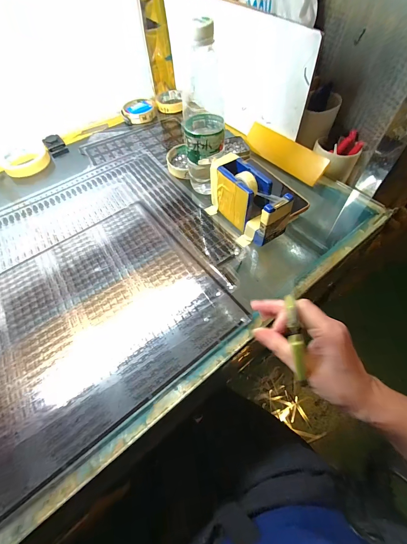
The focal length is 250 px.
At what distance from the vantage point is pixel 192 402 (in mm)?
457

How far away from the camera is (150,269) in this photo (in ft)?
1.205

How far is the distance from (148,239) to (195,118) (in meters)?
0.211

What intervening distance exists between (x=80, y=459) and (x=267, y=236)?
341 millimetres

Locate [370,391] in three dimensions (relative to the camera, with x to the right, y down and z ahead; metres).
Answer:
(0.162, 0.116, 0.238)

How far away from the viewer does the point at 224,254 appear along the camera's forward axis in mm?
375

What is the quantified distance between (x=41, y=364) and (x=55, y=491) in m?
0.128

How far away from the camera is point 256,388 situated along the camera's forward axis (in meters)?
0.474

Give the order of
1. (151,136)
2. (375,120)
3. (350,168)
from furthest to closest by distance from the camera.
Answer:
(151,136)
(350,168)
(375,120)

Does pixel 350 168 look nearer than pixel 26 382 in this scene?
No

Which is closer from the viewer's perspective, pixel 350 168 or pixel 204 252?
pixel 204 252

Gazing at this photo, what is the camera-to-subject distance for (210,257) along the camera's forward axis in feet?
1.220

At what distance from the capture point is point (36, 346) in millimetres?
310

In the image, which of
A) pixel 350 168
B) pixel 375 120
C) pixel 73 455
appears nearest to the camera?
pixel 73 455

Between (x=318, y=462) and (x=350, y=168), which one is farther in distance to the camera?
(x=350, y=168)

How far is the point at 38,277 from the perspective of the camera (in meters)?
0.370

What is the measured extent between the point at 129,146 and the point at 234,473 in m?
0.665

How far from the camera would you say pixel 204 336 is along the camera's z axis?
30.7 cm

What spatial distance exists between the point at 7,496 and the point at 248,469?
12.73 inches

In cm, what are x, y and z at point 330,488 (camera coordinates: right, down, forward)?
(18.0, 30.6, 34.8)

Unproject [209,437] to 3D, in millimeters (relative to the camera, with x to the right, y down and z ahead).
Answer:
(10, 285, 425)

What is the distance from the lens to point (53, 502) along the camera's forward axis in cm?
23.4

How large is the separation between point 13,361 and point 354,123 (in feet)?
2.226
